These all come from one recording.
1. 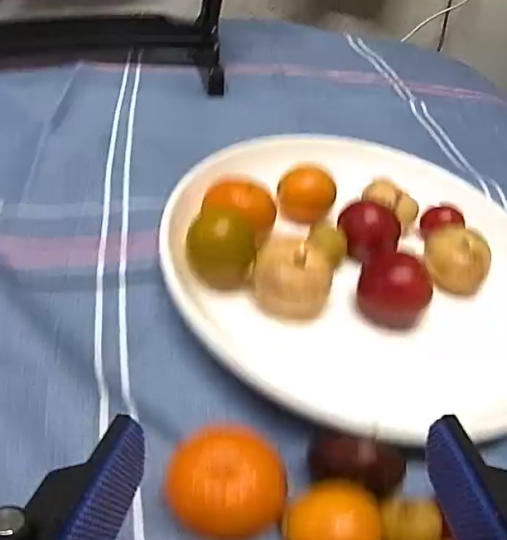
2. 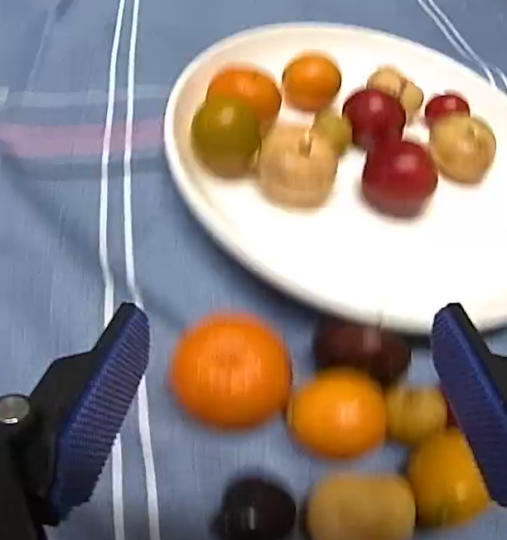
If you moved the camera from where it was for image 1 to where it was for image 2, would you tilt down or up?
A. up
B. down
B. down
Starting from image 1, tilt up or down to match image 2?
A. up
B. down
B. down
